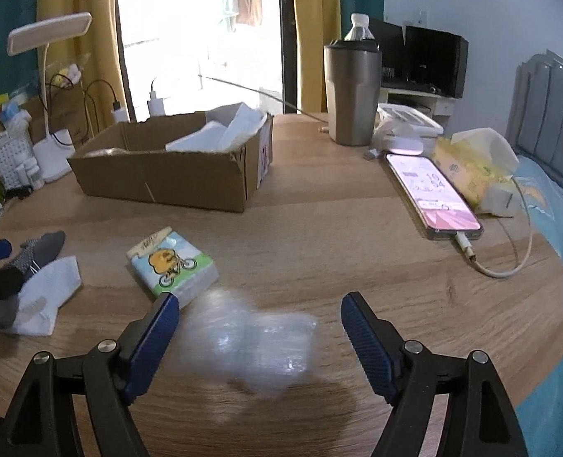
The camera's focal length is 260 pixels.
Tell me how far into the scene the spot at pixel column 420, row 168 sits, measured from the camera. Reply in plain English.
The spot at pixel column 420, row 168 sits about 29.4 centimeters away.
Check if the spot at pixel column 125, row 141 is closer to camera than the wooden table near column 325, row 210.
no
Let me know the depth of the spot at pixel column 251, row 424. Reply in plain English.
10.6 centimeters or so.
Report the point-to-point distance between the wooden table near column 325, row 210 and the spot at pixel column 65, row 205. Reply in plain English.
Straight line: 35.2 centimeters.
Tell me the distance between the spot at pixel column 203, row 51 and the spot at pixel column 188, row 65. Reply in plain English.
Roughly 17.8 centimeters in a straight line.
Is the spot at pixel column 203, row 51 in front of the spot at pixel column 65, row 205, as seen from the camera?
no
